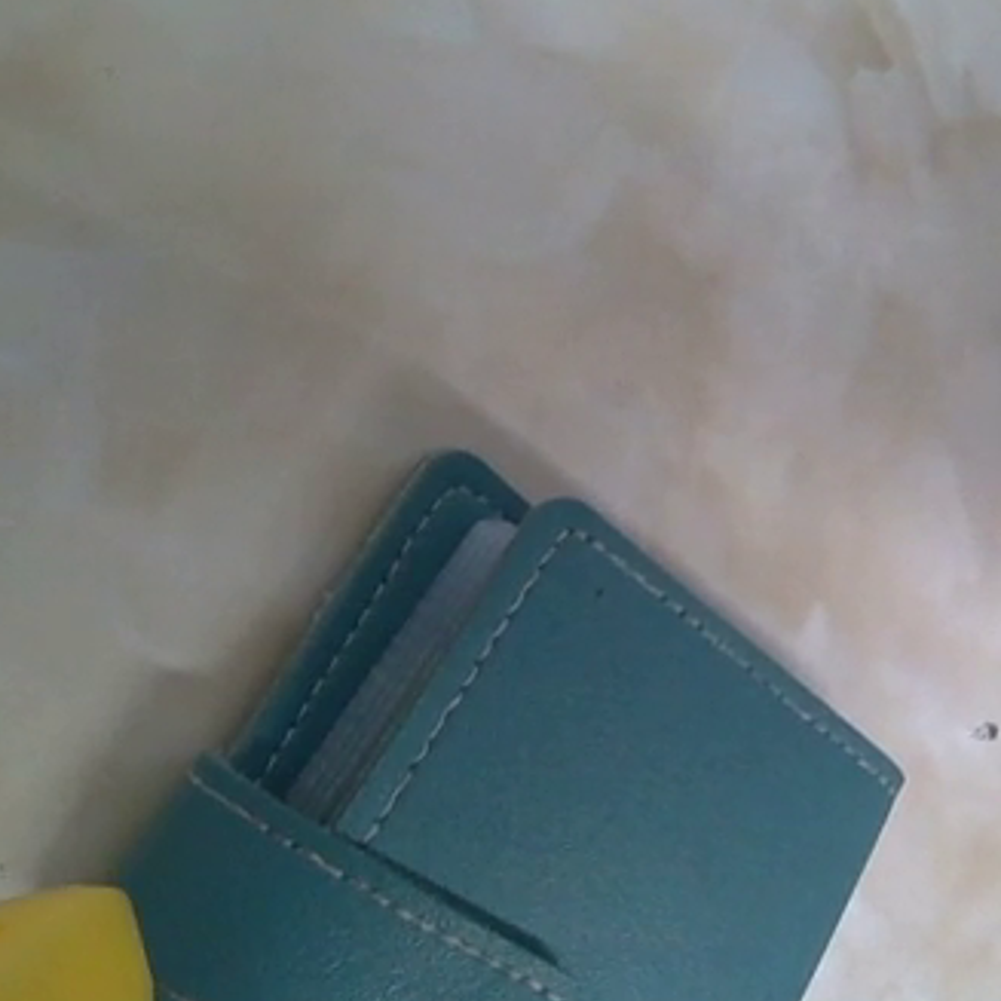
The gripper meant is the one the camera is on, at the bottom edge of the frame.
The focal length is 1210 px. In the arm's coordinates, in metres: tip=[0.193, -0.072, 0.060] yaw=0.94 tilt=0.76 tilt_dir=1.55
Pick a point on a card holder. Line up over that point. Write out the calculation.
Card holder: pixel (592, 849)
Where the gripper would land: (468, 848)
Offset right in the picture ≈ 0.015 m
Offset up in the picture ≈ -0.003 m
Picture right, in the arm's axes = (cos(yaw), sin(yaw)) = (cos(0.94), sin(0.94)) = (0.590, 0.808)
Picture up, in the arm's axes = (-sin(yaw), cos(yaw)) = (-0.808, 0.590)
Move = offset right × picture right + offset up × picture up = 0.015 × (0.590, 0.808) + (-0.003) × (-0.808, 0.590) = (0.011, 0.010) m
Goal = tip + move = (0.193, -0.072) + (0.011, 0.010) = (0.204, -0.062) m
Distance to move = √(0.011² + 0.010²) = 0.015 m
Lined up already (within 0.02 m)? 0.015 < 0.02, so yes
